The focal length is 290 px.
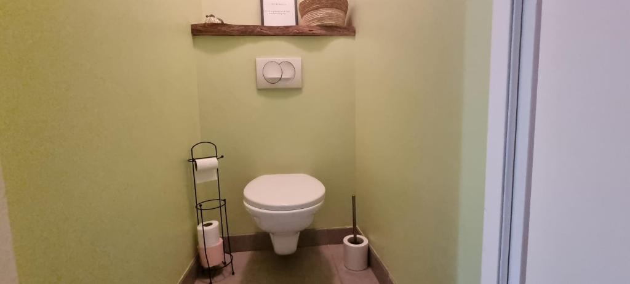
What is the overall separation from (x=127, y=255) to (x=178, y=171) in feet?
1.67

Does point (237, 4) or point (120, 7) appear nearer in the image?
point (120, 7)

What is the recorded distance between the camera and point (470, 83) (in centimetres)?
69

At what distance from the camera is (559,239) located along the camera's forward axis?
510 mm

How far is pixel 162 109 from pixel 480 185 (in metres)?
1.16

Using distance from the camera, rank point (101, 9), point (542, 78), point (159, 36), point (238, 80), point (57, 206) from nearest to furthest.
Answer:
point (542, 78)
point (57, 206)
point (101, 9)
point (159, 36)
point (238, 80)

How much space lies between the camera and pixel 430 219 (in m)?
0.91

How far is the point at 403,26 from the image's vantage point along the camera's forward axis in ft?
3.47

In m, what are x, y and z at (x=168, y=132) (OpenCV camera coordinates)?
(-0.63, -0.04, 1.24)

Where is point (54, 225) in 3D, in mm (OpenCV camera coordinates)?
(-564, 180, 622)

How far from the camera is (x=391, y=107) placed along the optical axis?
1.20 m

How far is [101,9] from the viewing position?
0.80m

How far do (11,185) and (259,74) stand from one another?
125 centimetres

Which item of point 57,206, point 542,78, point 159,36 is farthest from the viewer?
point 159,36

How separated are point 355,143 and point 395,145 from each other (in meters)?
0.63

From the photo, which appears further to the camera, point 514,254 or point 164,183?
point 164,183

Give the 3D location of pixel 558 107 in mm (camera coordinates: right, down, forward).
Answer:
(421, -60, 498)

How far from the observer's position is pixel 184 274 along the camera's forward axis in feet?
4.45

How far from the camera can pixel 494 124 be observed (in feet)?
1.97

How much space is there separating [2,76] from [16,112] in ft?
0.22

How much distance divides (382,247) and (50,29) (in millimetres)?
1374

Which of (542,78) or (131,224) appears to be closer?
(542,78)

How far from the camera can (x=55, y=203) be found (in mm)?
625
